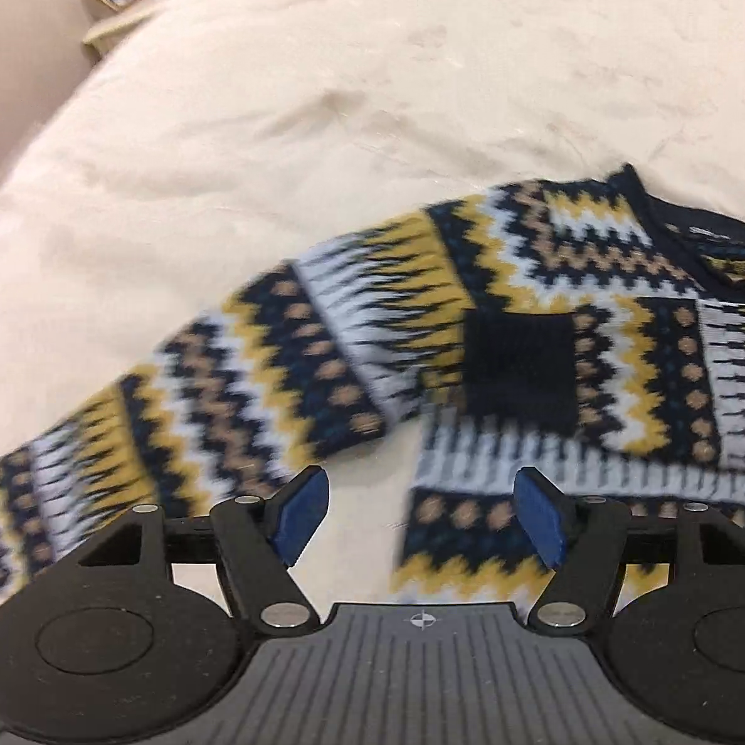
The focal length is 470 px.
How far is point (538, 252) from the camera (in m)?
0.27
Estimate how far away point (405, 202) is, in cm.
29.4
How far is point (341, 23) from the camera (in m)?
0.43
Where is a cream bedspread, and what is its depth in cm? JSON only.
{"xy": [364, 108], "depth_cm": 34.0}
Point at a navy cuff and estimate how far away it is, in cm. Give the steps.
Pixel: (518, 369)
Endpoints: (462, 369), (575, 374)
Span in pixels = sqrt((575 - 462)^2 + (374 - 369)^2) = 113 px
Actual span: about 6.1 cm
Depth = focal length * actual span / span in pixels = 470 * 6.1 / 113 = 25.4 cm
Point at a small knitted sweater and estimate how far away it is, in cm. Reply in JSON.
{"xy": [647, 353], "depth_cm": 24.1}
